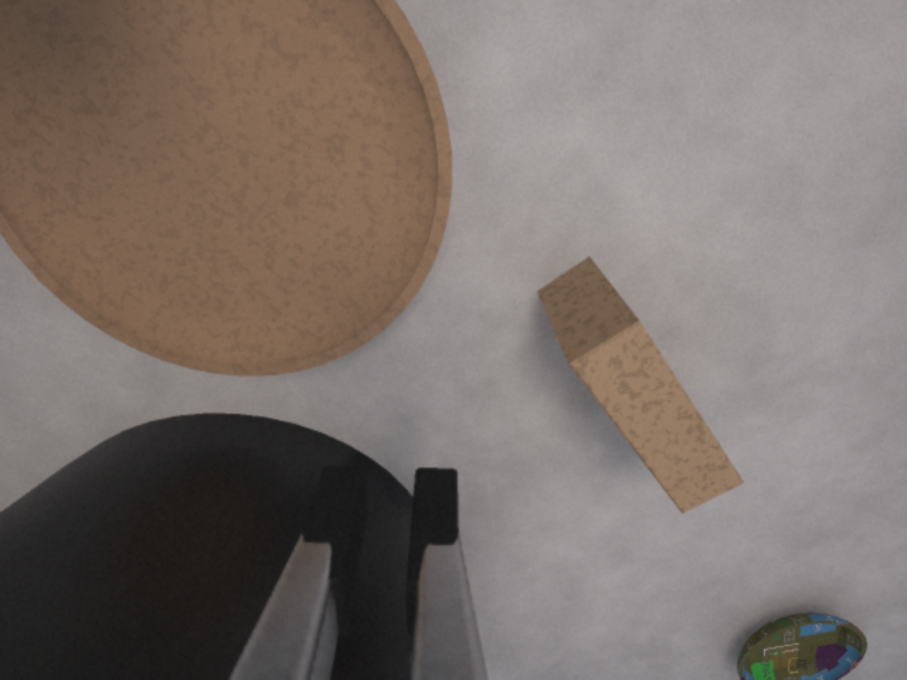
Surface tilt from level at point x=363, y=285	22 degrees
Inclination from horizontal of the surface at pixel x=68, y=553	84 degrees
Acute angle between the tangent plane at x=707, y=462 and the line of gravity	90 degrees
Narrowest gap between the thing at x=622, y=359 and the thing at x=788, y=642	16.8cm
